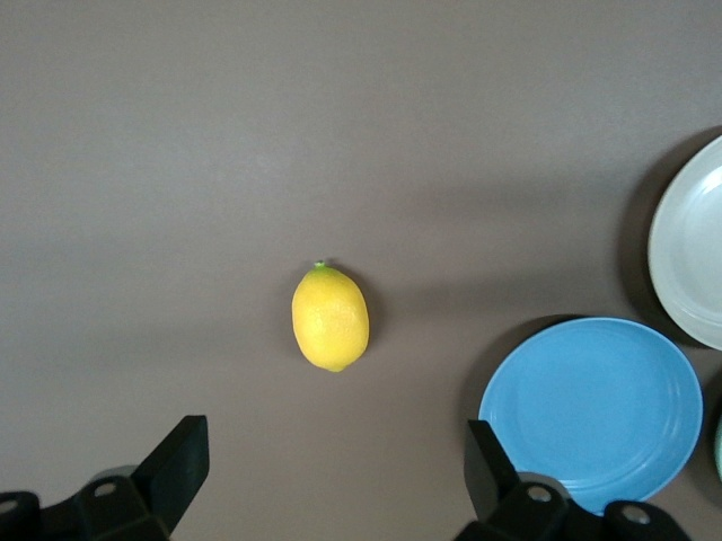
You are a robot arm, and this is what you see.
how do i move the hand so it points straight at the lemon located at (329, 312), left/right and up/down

Left: 17 millimetres, up: 17 millimetres.

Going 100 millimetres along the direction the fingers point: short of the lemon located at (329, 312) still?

Yes.

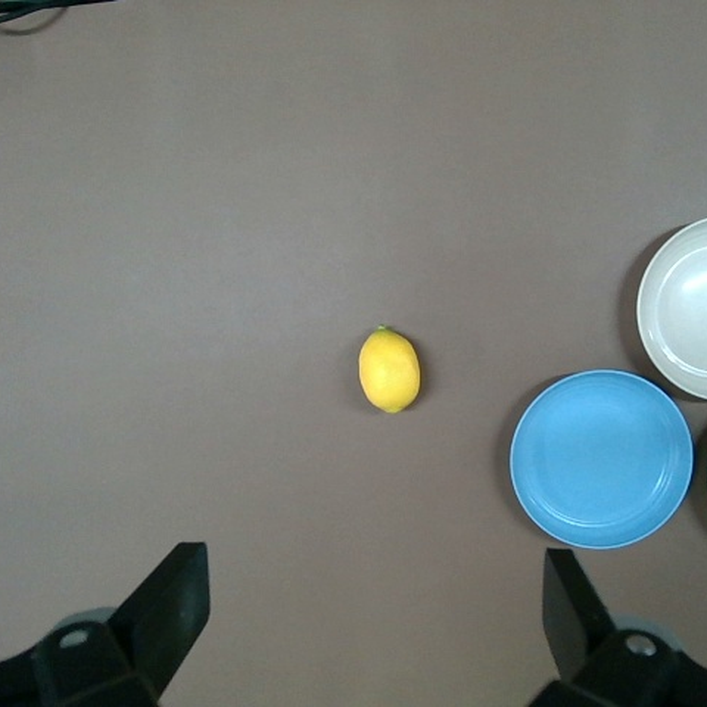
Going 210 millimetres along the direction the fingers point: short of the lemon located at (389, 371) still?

Yes.

